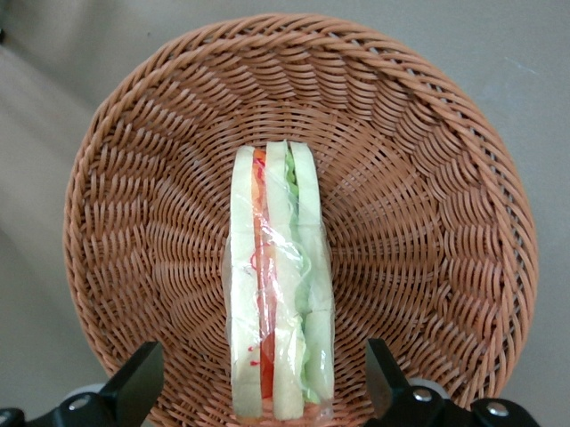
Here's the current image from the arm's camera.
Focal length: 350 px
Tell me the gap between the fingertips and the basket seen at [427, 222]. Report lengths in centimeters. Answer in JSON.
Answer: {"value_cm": 13.1}
